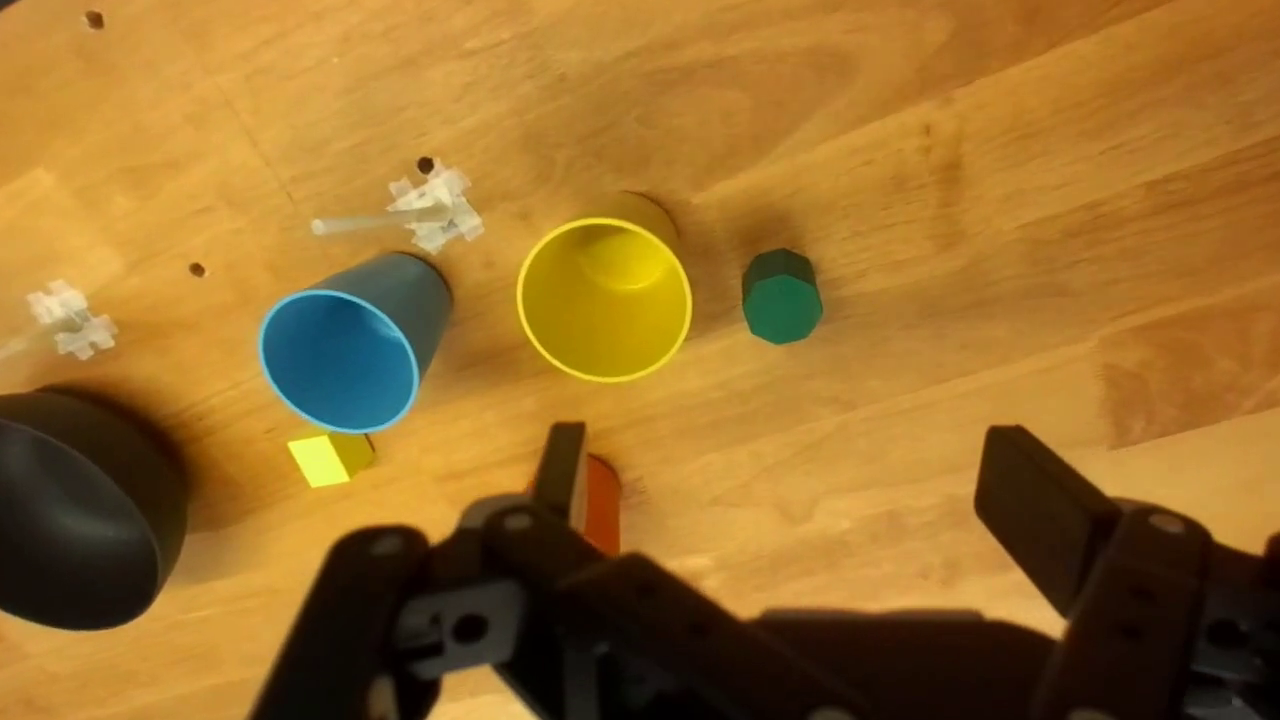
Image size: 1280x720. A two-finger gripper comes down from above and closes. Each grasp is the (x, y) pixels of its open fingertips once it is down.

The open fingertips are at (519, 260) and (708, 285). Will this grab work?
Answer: Yes

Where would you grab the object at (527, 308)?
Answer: [[521, 246], [700, 314]]

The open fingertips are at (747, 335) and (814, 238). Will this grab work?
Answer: Yes

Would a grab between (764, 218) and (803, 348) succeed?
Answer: Yes

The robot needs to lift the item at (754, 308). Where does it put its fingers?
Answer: [[749, 339], [809, 233]]

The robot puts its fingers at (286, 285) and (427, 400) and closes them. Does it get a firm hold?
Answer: Yes

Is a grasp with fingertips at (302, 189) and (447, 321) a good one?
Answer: No

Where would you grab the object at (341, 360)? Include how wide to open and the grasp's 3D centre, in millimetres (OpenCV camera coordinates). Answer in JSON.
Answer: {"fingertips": [[292, 276], [431, 398]], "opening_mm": 90, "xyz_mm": [-142, -13, 374]}

